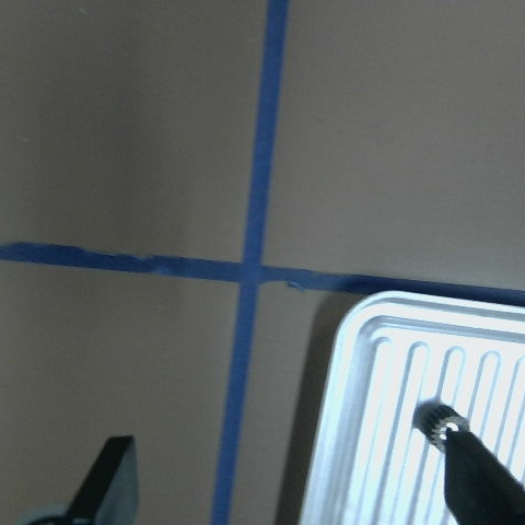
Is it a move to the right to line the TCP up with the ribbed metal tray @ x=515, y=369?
Yep.

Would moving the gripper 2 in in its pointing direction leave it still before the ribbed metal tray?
Yep.

